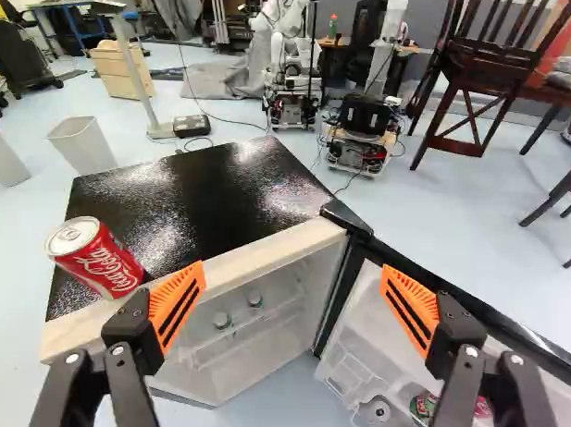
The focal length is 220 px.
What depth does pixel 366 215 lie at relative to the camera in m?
1.542

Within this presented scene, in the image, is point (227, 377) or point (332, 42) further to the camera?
point (332, 42)

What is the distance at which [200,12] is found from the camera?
5.902 meters

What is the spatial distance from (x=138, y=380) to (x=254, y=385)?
993 millimetres

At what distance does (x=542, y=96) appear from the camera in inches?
56.63

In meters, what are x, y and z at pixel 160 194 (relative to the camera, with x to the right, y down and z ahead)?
(-0.252, -0.038, 0.459)

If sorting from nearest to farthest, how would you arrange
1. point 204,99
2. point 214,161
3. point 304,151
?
point 214,161 → point 304,151 → point 204,99

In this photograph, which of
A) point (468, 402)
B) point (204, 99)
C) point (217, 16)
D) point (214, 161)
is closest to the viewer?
point (468, 402)

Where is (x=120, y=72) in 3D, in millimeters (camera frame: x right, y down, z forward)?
(-2025, -1737, 2809)

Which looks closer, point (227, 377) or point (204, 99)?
point (227, 377)

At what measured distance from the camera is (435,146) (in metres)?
1.641

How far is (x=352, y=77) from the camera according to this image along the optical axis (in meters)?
2.354

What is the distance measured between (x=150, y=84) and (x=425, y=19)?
139.41 inches

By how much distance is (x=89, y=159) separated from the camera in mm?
1737

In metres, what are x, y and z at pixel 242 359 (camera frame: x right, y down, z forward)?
(-0.164, 0.565, 0.841)

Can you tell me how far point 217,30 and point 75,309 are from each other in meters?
5.876

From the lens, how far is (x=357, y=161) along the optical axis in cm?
177.0

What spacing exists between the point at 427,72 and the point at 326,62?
1.060 metres

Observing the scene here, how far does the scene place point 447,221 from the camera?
149.7 cm

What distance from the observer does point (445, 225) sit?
1.472 metres

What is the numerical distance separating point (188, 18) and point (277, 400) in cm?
832.4

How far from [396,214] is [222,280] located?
1.518m

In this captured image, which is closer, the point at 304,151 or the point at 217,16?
the point at 304,151
